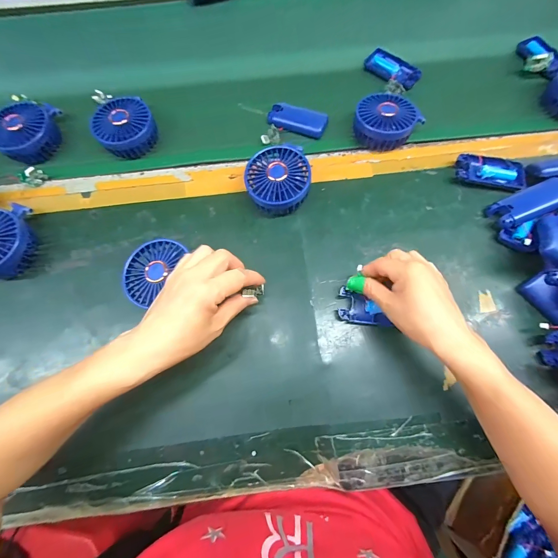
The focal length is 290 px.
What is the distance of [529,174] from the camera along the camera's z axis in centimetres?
41.4

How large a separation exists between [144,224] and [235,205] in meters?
0.13

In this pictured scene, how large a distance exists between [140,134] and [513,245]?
0.53 metres

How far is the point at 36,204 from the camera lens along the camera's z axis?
0.41 meters

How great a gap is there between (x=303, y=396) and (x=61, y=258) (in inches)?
14.44

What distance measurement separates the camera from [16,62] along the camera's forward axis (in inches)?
24.96

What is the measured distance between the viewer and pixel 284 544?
249mm

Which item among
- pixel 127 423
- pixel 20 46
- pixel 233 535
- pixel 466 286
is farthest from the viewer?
pixel 20 46

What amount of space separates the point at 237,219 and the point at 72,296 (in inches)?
9.42

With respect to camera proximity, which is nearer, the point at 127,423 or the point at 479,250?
the point at 127,423

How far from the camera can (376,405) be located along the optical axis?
341mm

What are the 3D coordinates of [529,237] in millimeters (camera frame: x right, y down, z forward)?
(315, -52, 370)

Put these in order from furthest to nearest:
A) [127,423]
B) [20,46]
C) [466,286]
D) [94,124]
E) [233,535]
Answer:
1. [20,46]
2. [94,124]
3. [466,286]
4. [127,423]
5. [233,535]

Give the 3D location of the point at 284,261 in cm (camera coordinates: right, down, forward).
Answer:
(0.7, -2.4, 39.3)

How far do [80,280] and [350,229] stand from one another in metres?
0.37

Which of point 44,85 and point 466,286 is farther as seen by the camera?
point 44,85

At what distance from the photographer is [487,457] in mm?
320

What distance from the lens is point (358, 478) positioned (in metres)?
0.32

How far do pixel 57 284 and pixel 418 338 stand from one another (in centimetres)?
44.5

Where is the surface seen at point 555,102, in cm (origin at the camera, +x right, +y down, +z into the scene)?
(42.4, -27.1, 45.0)

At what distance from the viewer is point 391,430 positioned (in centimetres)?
33.4

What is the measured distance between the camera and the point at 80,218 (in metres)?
0.41

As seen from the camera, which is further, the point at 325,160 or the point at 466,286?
the point at 325,160
